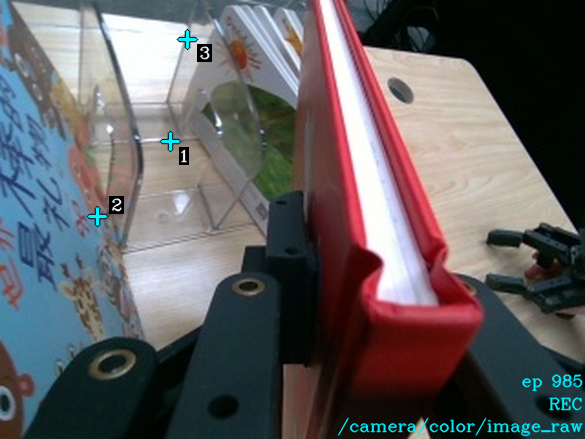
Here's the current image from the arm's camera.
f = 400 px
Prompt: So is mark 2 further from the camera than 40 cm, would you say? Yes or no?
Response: no

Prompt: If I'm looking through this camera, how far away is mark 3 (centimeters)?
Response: 32.8 cm

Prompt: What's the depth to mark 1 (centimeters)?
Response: 37.4 cm

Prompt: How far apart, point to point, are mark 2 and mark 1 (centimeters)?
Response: 13.1 cm

